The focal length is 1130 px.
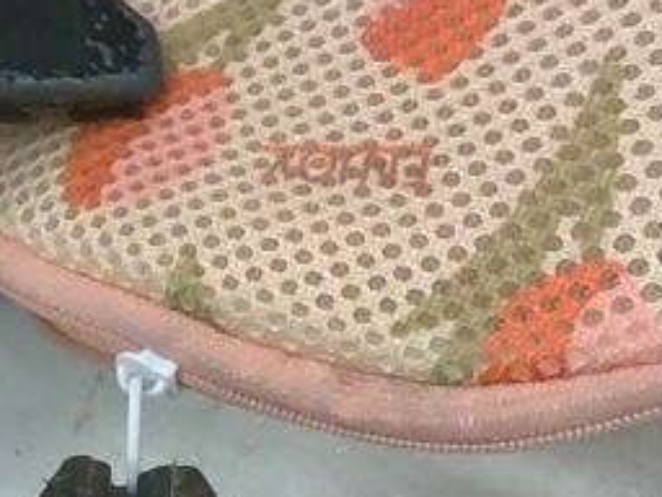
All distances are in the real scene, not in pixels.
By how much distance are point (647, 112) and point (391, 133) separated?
0.03 meters

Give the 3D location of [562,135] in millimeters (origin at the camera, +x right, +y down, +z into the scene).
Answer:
(29, -14, 151)

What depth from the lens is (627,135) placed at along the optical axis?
14.7 cm

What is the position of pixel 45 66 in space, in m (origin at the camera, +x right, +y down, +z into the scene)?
(-0.041, -0.026, 0.158)

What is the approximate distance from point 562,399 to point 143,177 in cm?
6.4

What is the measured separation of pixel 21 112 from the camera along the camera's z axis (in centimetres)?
16.4

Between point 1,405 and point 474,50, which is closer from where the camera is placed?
point 474,50

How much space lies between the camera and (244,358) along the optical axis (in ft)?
0.48

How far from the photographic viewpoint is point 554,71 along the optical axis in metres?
0.15

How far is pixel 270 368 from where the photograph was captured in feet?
0.48

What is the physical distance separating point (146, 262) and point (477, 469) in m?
0.08

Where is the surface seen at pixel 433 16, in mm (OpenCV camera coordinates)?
(13, -31, 162)

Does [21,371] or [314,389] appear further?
[21,371]

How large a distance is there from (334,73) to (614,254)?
0.05 meters

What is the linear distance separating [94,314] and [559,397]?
62 mm

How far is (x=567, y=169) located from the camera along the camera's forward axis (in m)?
0.15

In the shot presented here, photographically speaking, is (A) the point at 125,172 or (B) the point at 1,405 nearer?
(A) the point at 125,172

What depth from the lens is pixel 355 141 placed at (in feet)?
0.51

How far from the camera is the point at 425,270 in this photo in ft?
0.48

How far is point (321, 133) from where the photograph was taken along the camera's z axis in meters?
0.16
